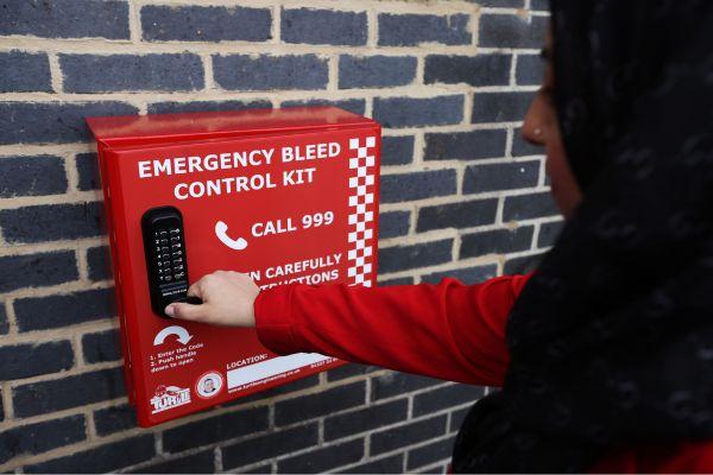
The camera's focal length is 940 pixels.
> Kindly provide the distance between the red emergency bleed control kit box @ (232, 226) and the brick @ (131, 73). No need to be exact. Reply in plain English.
Just about 1 foot.
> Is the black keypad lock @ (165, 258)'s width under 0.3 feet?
Yep
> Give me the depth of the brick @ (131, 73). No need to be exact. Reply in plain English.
Its depth is about 4 feet.
